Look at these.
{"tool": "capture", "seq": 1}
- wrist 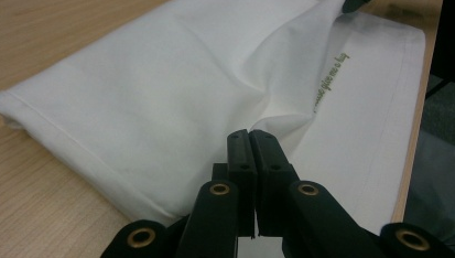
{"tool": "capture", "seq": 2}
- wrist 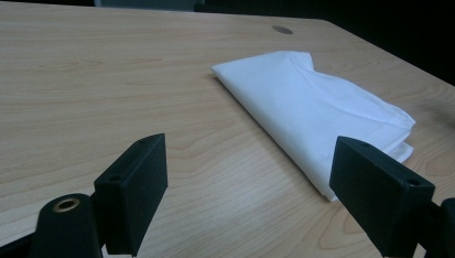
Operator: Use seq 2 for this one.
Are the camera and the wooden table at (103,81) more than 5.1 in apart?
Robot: yes
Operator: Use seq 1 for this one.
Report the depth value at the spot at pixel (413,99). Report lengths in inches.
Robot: 8
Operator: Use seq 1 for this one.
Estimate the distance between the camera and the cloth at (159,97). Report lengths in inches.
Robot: 6
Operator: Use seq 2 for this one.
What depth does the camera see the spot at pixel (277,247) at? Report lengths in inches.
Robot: 6
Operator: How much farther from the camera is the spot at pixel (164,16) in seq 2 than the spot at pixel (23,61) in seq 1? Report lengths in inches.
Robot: 10
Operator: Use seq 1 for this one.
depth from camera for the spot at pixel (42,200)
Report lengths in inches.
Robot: 5
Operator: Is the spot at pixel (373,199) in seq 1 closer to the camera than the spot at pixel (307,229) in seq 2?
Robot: yes
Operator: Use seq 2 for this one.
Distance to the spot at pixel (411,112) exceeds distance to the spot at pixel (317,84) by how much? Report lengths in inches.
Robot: 3
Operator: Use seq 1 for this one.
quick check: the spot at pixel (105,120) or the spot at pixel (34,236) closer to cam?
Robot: spot at pixel (34,236)
